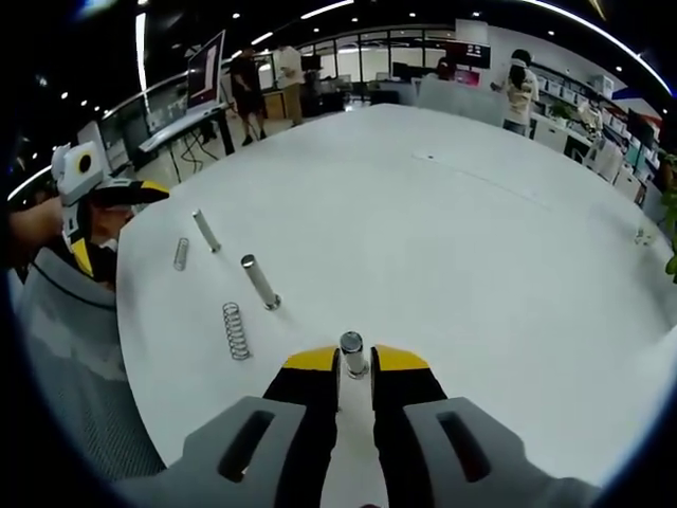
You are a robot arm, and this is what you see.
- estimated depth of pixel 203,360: 15.0 centimeters.
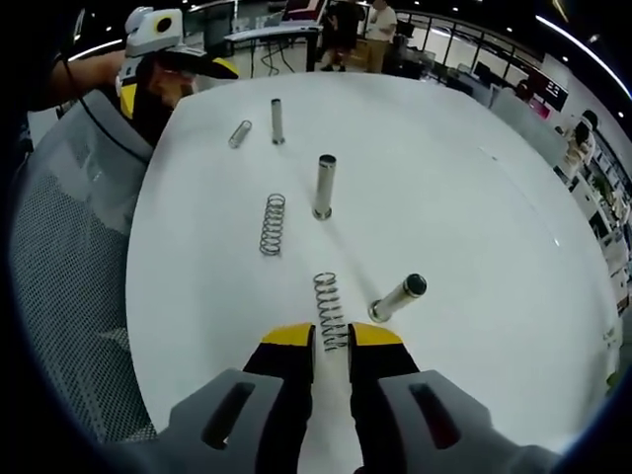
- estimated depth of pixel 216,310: 12.6 centimeters.
